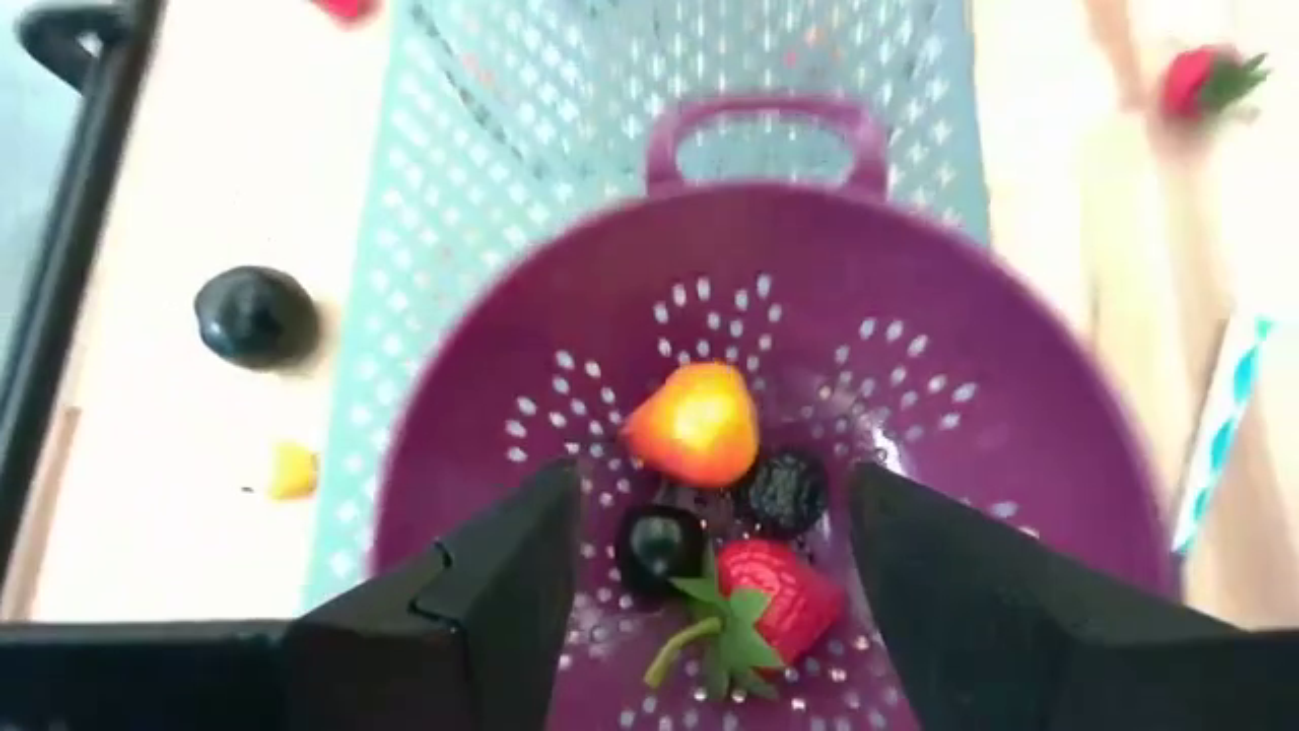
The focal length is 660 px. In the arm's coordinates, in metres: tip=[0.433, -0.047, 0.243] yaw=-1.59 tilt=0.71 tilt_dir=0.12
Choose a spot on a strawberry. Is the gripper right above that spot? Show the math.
Strawberry: at (772, 589)
Where the gripper would land: (725, 532)
Error right in the picture ≈ 0.011 m
Error up in the picture ≈ -0.015 m
Picture right, in the arm's axes = (cos(yaw), sin(yaw)) = (cos(-1.59), sin(-1.59)) = (-0.019, -1.000)
Picture up, in the arm's axes = (-sin(yaw), cos(yaw)) = (1.000, -0.019)
Move = error right * picture right + error up * picture up = 0.011 * (-0.019, -1.000) + (-0.015) * (1.000, -0.019) = (-0.015, -0.011) m
Target = tip + move = (0.433, -0.047) + (-0.015, -0.011) = (0.418, -0.058) m
Length of the move = sqrt((-0.015)^2 + (-0.011)^2) = 0.019 m
Lined up (within 0.02 m)? 0.019 < 0.02, so yes
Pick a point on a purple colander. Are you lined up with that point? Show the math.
Purple colander: at (814, 425)
Where the gripper would land: (725, 532)
Error right in the picture ≈ 0.025 m
Error up in the picture ≈ 0.026 m
Picture right, in the arm's axes = (cos(yaw), sin(yaw)) = (cos(-1.59), sin(-1.59)) = (-0.019, -1.000)
Picture up, in the arm's axes = (-sin(yaw), cos(yaw)) = (1.000, -0.019)
Move = error right * picture right + error up * picture up = 0.025 * (-0.019, -1.000) + 0.026 * (1.000, -0.019) = (0.026, -0.025) m
Target = tip + move = (0.433, -0.047) + (0.026, -0.025) = (0.459, -0.072) m
Length of the move = sqrt(0.026^2 + (-0.025)^2) = 0.036 m
Lined up (within 0.02 m)? 0.036 >= 0.02, so no
